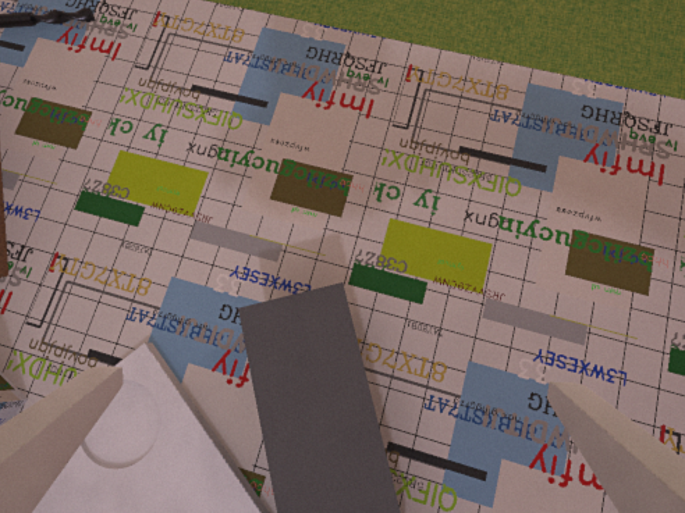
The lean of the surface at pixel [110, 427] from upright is 90 degrees.
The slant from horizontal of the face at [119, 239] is 0 degrees.
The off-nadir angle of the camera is 13 degrees.
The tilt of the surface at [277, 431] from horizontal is 0 degrees.
